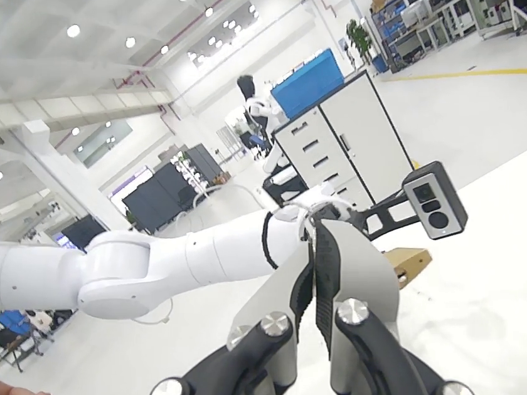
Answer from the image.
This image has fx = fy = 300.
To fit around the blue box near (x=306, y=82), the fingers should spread 0.23 metres.
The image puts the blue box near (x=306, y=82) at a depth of 1.88 metres.
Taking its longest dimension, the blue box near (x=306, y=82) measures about 0.45 metres.
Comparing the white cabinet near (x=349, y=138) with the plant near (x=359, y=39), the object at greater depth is the plant.
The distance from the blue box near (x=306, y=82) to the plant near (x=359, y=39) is 4.93 metres.
